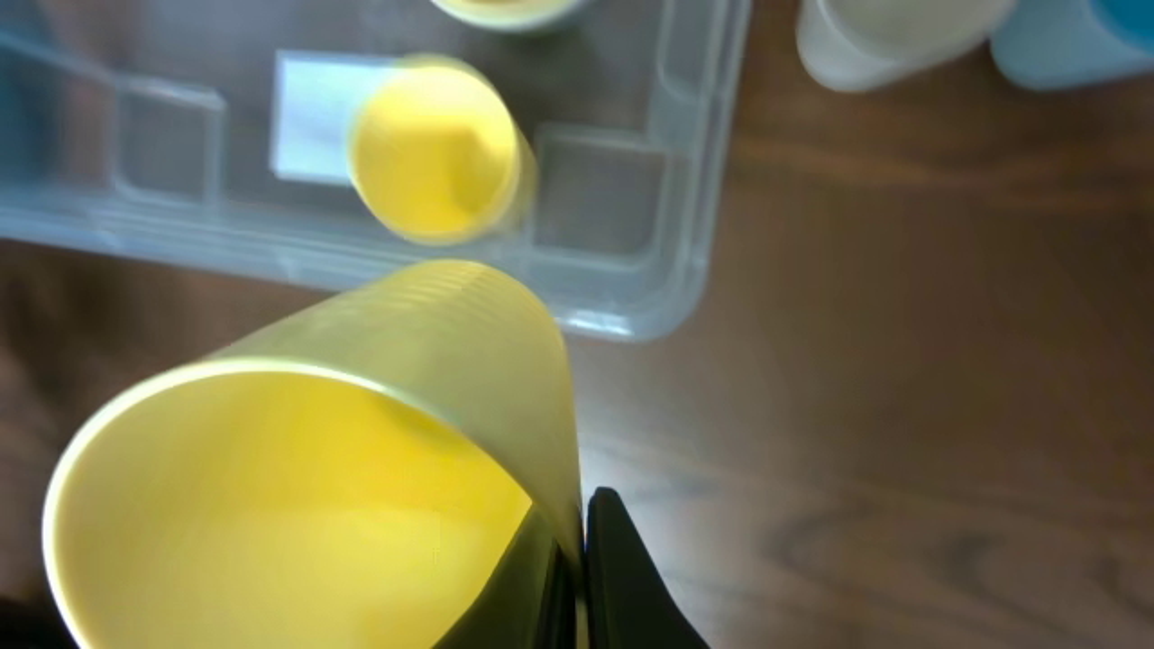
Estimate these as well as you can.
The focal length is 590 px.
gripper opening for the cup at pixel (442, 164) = 0.072 m
